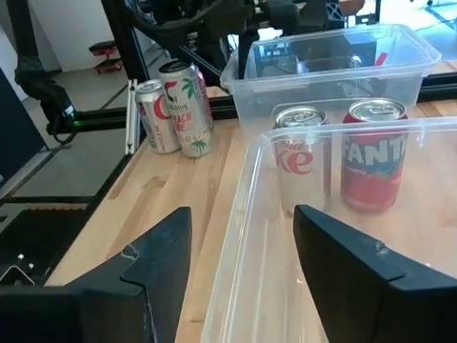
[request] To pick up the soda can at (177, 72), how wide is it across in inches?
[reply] 2.2
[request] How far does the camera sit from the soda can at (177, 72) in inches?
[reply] 17.9
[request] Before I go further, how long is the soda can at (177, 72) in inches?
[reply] 6.3
